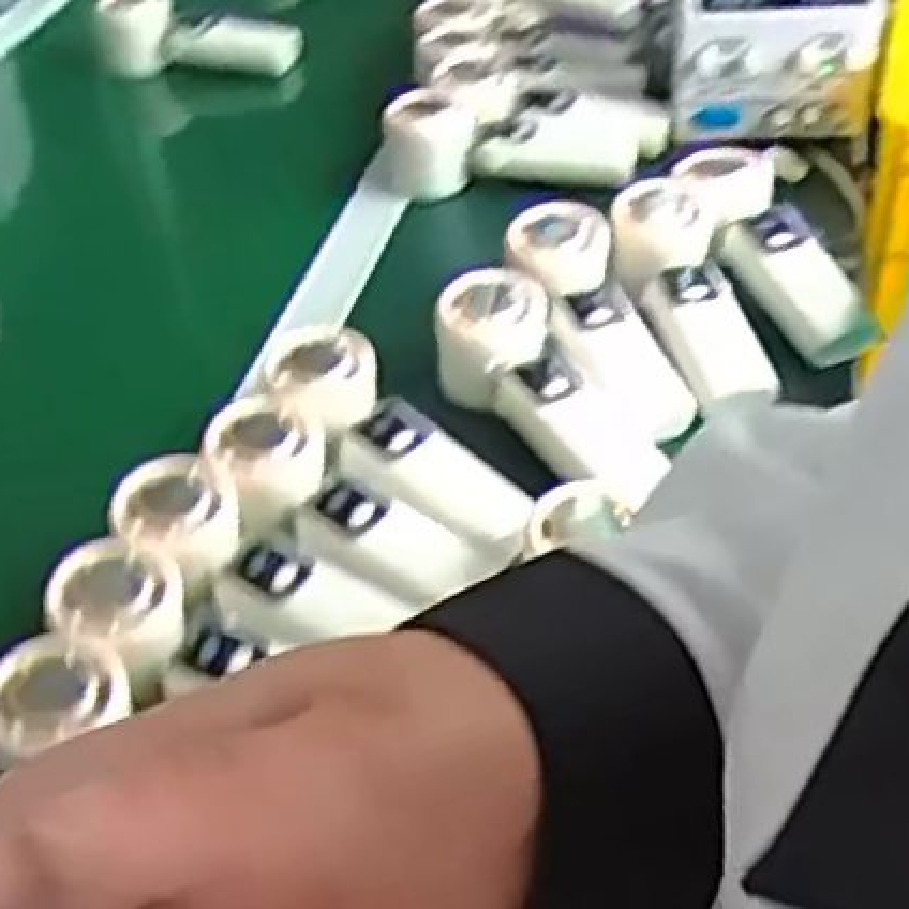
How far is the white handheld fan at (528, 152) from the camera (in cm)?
87.4
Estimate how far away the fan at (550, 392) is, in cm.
67.1
